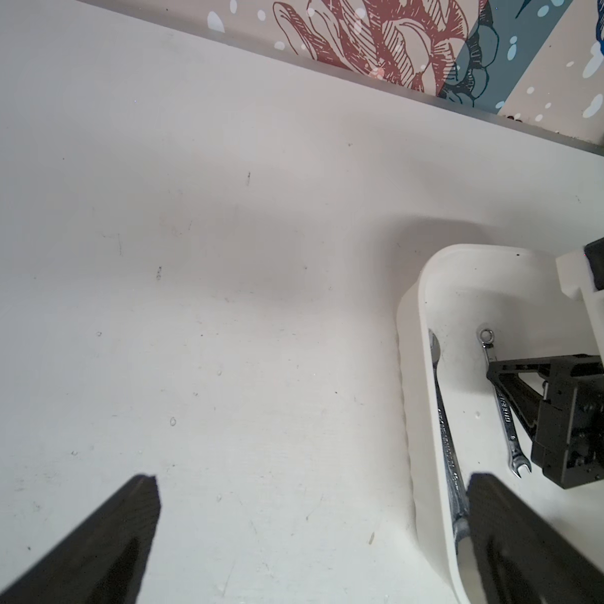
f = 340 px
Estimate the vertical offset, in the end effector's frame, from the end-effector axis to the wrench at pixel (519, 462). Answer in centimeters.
down by 16.7 cm
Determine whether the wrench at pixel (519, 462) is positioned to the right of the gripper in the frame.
yes
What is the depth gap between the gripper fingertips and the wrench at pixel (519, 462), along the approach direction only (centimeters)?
13.9 cm
